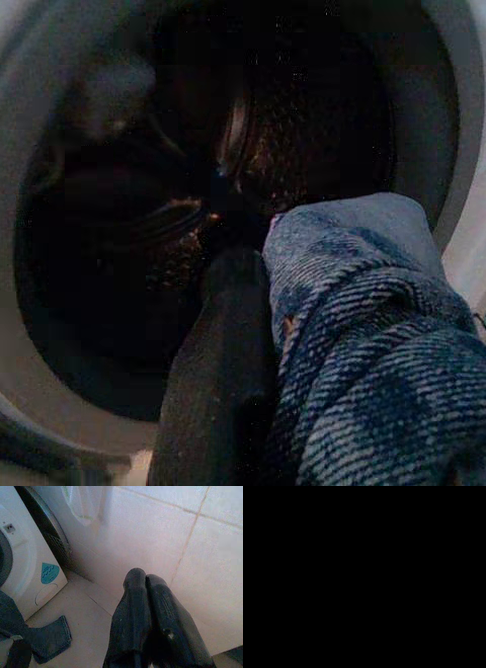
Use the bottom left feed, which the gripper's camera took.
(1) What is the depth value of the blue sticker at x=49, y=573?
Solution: roughly 67.3 centimetres
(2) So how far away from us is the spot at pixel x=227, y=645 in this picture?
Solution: roughly 46.6 centimetres
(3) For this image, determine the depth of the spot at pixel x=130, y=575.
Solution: roughly 8.8 centimetres
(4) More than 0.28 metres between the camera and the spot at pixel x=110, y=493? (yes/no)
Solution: yes
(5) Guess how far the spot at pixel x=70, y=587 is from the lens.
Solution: roughly 86.1 centimetres
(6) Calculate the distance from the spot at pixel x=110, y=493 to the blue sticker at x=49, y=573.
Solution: roughly 46.3 centimetres
